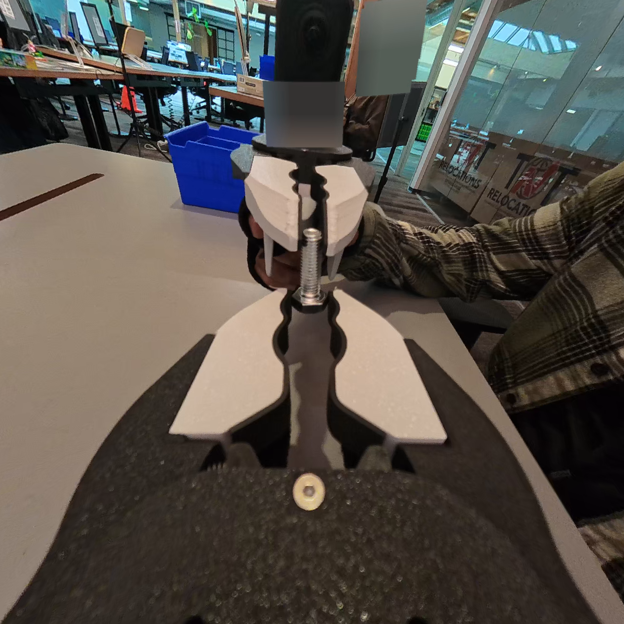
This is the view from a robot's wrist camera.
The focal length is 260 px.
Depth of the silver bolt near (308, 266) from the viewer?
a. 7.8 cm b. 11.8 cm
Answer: b.
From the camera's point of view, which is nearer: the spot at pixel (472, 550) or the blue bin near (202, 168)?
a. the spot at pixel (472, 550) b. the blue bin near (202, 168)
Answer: a.
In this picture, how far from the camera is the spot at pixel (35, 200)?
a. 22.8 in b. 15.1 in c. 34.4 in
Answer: b.
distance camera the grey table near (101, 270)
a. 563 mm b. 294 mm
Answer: b.
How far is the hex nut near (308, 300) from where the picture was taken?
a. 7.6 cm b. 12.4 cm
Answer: b.
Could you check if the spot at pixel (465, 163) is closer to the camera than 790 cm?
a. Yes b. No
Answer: a.
